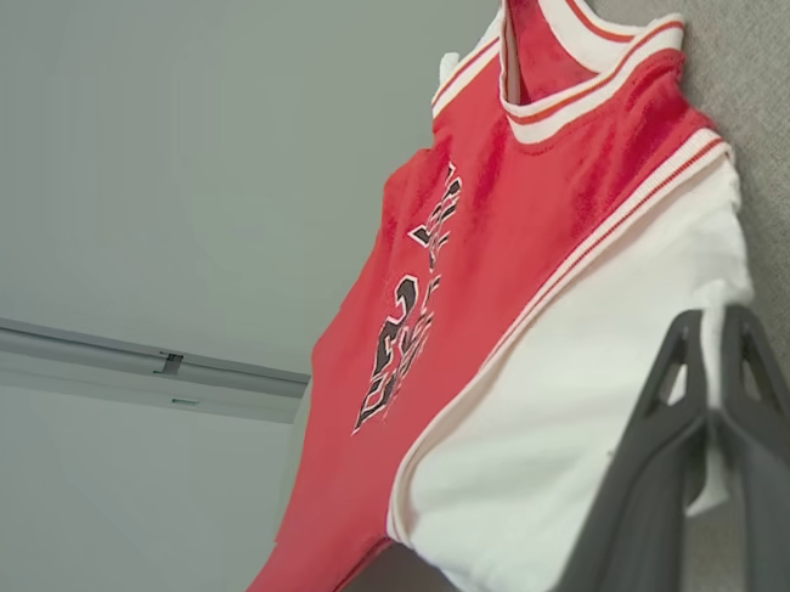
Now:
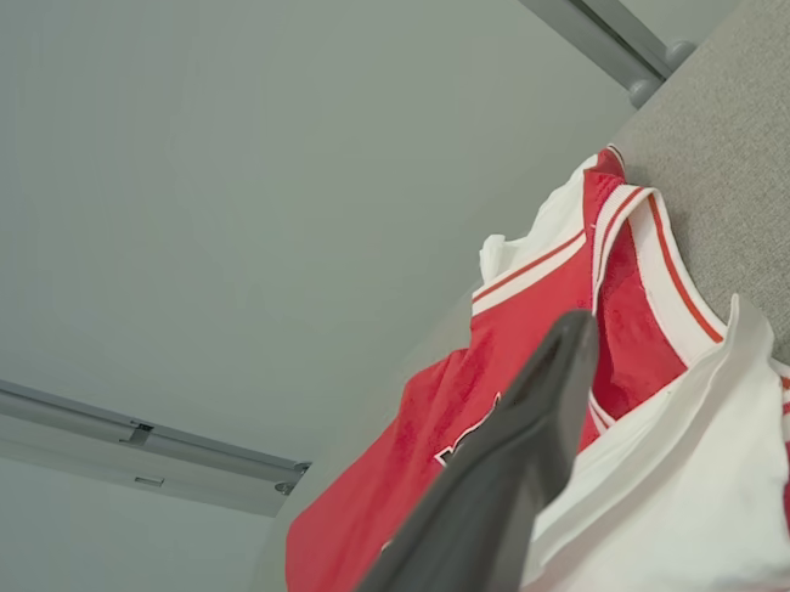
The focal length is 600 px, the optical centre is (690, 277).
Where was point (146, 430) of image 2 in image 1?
[176, 360]
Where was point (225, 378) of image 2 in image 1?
[242, 300]
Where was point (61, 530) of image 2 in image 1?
[113, 450]
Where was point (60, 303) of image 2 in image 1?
[70, 240]
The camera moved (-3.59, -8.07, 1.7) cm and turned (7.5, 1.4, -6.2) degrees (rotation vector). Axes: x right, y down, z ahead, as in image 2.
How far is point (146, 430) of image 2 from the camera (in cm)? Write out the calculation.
In image 1: (176, 360)
Lens distortion: too large to triangulate
Depth: about 99.4 cm
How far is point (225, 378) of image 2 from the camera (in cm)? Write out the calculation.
In image 1: (242, 300)
Lens distortion: too large to triangulate
Depth: about 96.2 cm
